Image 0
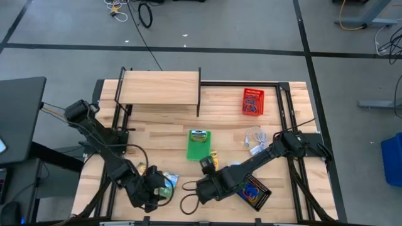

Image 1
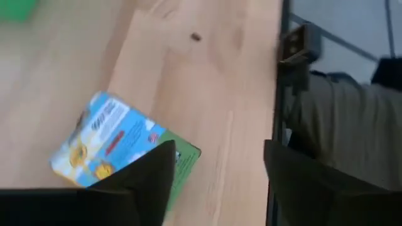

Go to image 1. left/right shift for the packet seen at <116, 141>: left by 8.3 centimeters
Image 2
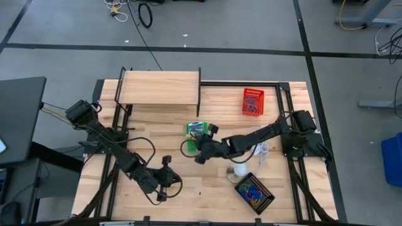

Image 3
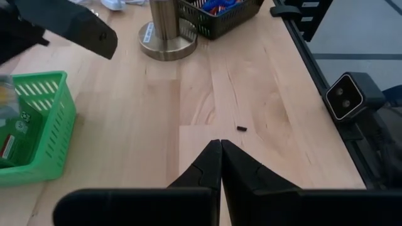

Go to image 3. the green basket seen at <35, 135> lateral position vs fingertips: left by 20.8 centimeters
